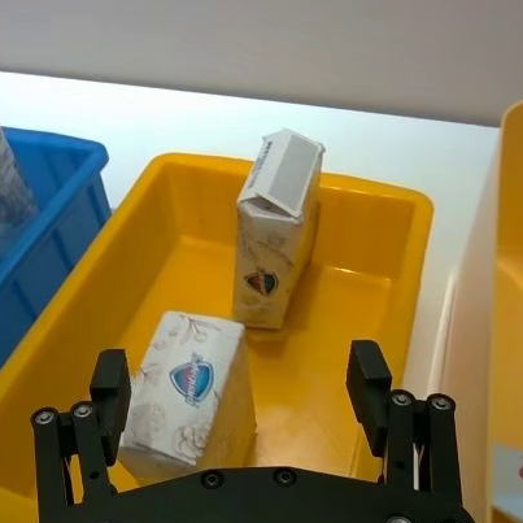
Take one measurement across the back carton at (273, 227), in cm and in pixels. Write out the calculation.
Actual size ≈ 11.7 cm
Endpoints: (262, 329), (285, 131)
Size in pixels = sqrt((285 - 262)^2 + (329 - 131)^2) = 199 px
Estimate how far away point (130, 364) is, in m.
0.32
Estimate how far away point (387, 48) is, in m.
0.43
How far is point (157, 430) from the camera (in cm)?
17.5
